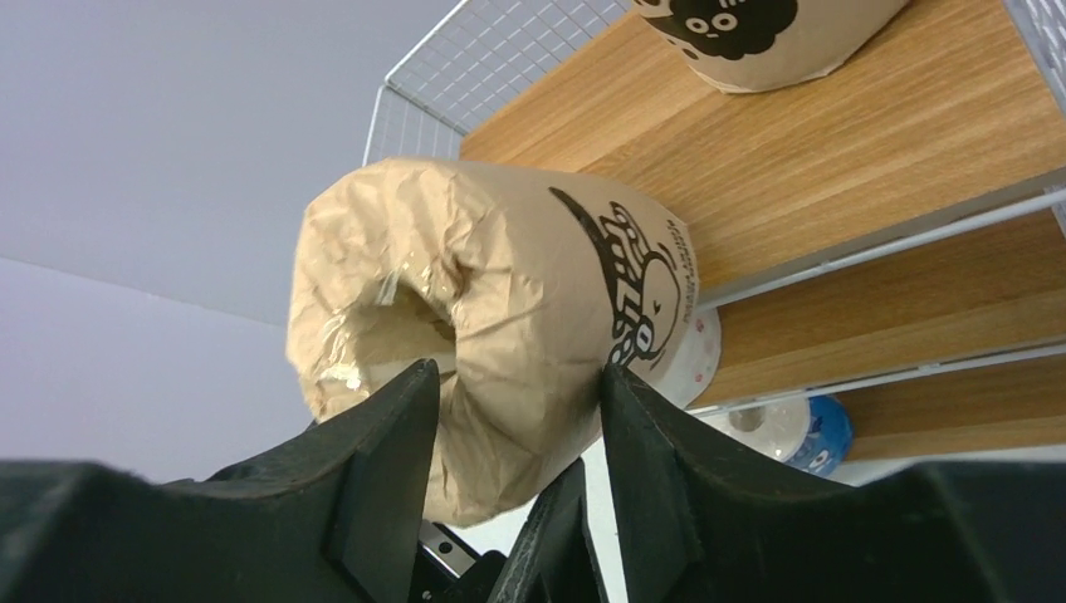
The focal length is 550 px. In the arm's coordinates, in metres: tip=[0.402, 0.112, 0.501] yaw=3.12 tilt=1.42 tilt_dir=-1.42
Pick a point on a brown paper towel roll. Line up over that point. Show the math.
Brown paper towel roll: at (504, 270)
Where the gripper would land: (681, 420)
Gap right in the picture ≈ 0.022 m (measured parallel to the ground, though from here the point appears left of the landing spot)
Gap up in the picture ≈ 0.011 m
Picture right, in the arm's axes = (cos(yaw), sin(yaw)) = (cos(3.12), sin(3.12)) = (-1.000, 0.022)
Picture up, in the arm's axes = (-sin(yaw), cos(yaw)) = (-0.022, -1.000)
Move = gap right * picture right + gap up * picture up = 0.022 * (-1.000, 0.022) + 0.011 * (-0.022, -1.000) = (-0.022, -0.011) m
Target = tip + move = (0.402, 0.112) + (-0.022, -0.011) = (0.380, 0.101) m
Distance to move = sqrt((-0.022)^2 + (-0.011)^2) = 0.025 m
Lined up to begin with (within 0.02 m)? 0.025 >= 0.02, so no
